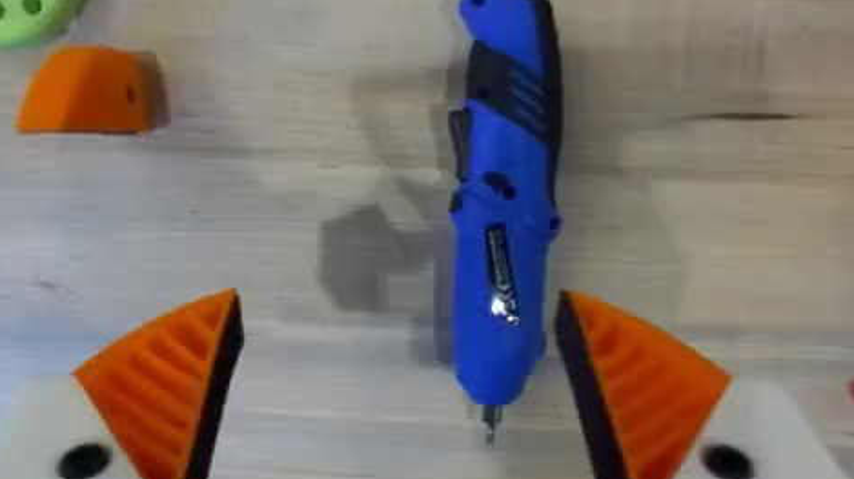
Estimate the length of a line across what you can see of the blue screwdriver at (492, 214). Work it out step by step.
True size ≈ 5.1 cm
Edges: (452, 214), (558, 214)
Size in pixels = 558 − 452 = 106 px
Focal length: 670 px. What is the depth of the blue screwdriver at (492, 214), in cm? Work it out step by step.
Distance from the camera = focal length × true size / size in pixels = 670 × 5.1 / 106 = 32.2 cm
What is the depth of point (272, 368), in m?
0.38
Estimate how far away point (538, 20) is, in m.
0.30
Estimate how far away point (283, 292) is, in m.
0.37
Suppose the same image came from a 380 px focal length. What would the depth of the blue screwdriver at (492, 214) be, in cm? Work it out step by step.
Distance from the camera = focal length × true size / size in pixels = 380 × 5.1 / 106 = 18.3 cm
